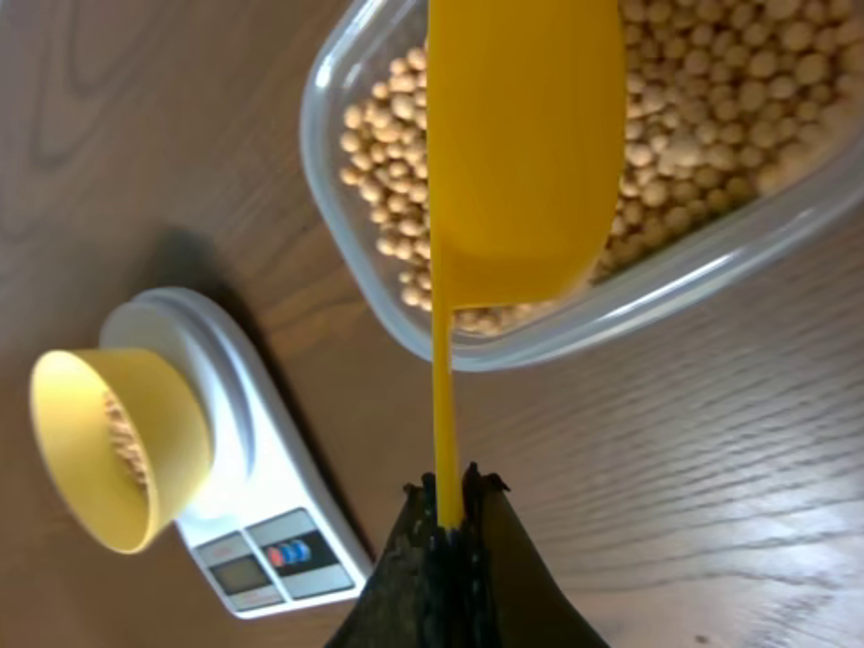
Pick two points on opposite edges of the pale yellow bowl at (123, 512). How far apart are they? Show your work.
Real size ≈ 10.0 cm
Edges: (80, 351), (167, 525)
Size in the image = √((167 - 80)² + (525 - 351)²) = 195 px
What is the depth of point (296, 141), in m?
0.295
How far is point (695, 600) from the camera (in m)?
0.233
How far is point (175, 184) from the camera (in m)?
0.356
